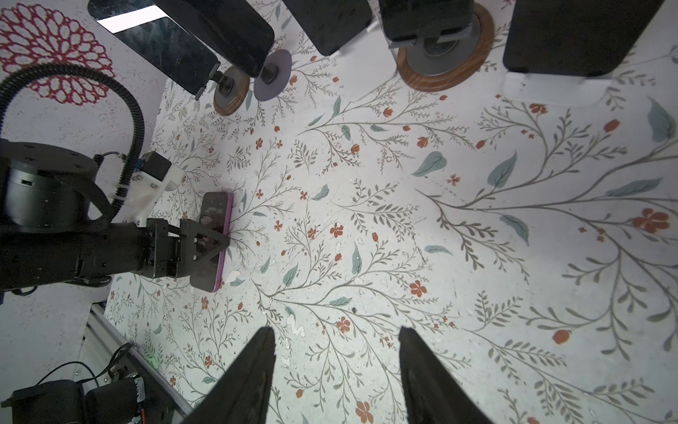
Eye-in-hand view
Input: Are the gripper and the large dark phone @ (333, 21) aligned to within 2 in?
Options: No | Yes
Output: No
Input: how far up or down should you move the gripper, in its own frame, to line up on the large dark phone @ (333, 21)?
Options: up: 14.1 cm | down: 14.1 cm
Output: up: 14.1 cm
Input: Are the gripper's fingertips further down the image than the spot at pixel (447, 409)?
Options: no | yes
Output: no
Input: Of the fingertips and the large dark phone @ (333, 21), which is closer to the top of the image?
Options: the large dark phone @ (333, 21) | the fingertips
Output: the large dark phone @ (333, 21)
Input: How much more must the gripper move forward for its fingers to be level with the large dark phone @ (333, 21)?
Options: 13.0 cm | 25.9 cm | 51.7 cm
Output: 25.9 cm
